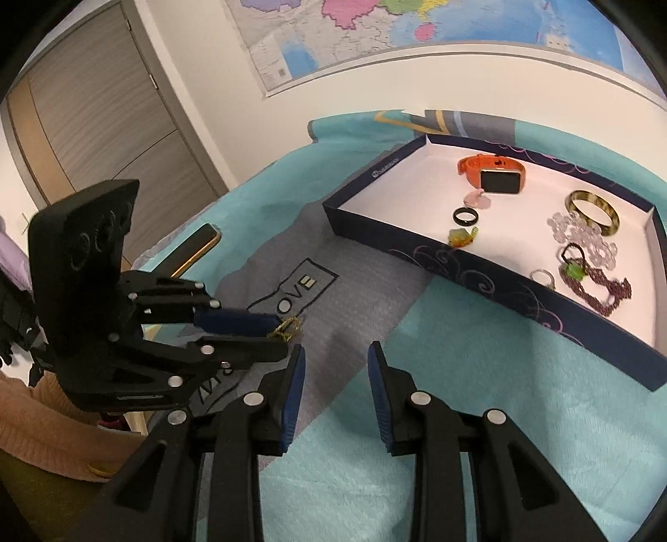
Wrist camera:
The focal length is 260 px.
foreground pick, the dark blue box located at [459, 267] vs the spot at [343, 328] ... The dark blue box located at [459, 267].
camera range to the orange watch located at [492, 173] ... 18cm.
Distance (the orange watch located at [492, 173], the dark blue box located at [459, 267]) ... 12cm.
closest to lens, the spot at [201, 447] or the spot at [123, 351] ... The spot at [201, 447].
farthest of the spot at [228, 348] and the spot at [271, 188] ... The spot at [271, 188].
